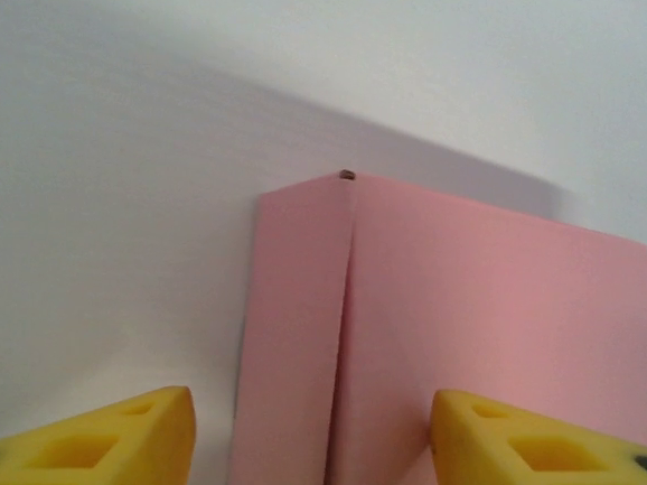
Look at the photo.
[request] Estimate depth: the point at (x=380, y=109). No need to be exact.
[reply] I'd estimate 0.15 meters.
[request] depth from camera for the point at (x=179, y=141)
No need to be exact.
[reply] The point at (x=179, y=141) sits about 0.11 meters away.
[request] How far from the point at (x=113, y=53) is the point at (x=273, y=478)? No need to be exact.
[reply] It comes to 0.11 meters.
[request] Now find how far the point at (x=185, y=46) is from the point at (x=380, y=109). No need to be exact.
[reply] Somewhere around 0.07 meters.
